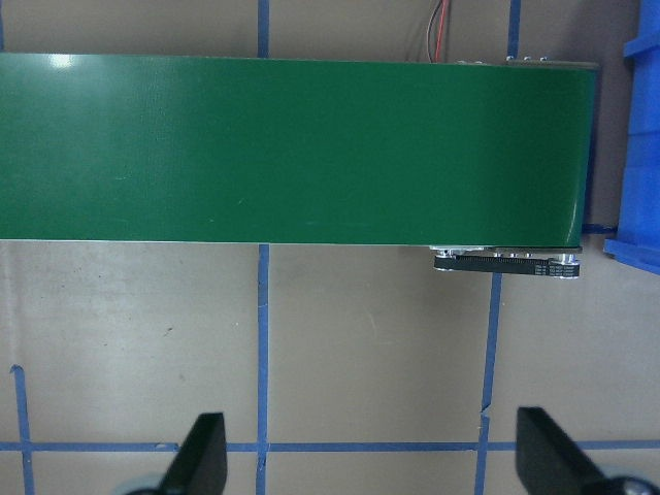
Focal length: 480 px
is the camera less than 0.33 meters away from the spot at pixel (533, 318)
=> no
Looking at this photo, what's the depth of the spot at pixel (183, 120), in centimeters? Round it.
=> 39 centimeters
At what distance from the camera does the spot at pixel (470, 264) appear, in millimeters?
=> 433 millimeters
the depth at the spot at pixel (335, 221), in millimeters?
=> 403 millimeters
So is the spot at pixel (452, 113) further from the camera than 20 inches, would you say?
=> no
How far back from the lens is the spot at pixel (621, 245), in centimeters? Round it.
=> 46 centimeters
